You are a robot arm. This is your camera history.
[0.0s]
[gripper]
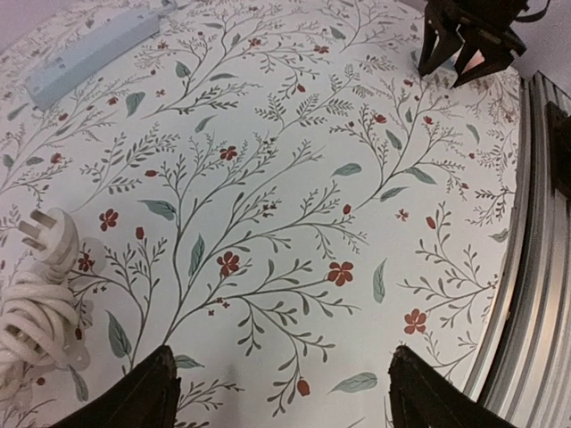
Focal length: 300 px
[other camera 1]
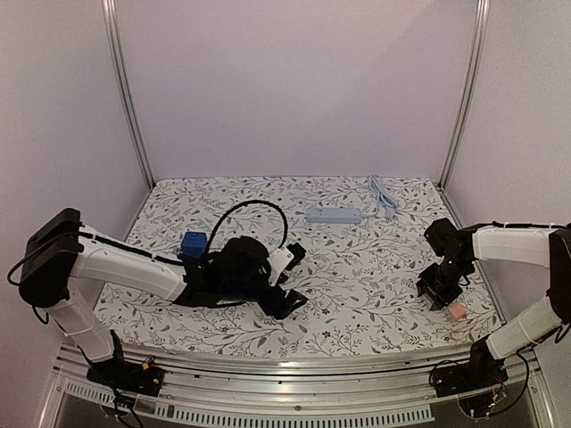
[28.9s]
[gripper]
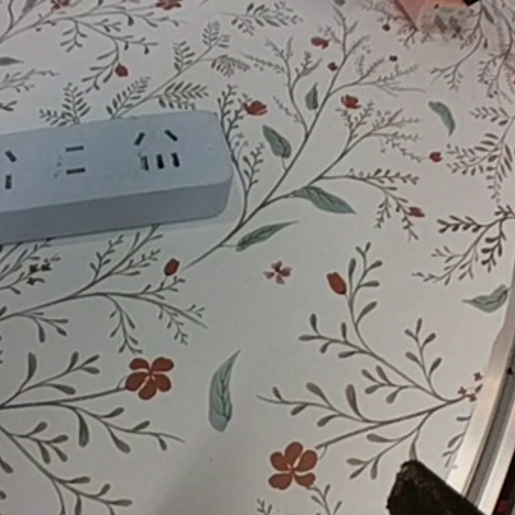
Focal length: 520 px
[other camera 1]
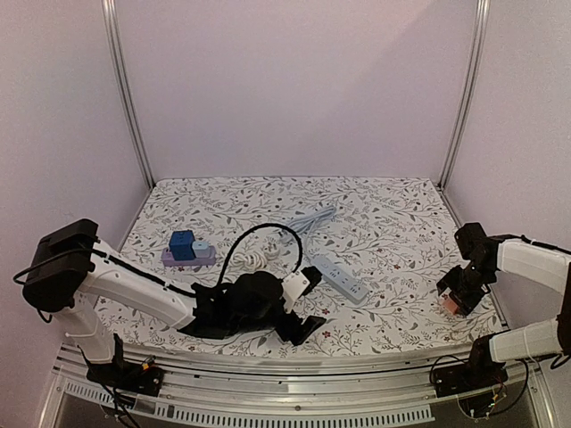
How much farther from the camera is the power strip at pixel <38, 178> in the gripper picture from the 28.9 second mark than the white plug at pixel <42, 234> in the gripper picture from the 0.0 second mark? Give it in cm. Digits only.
6.3

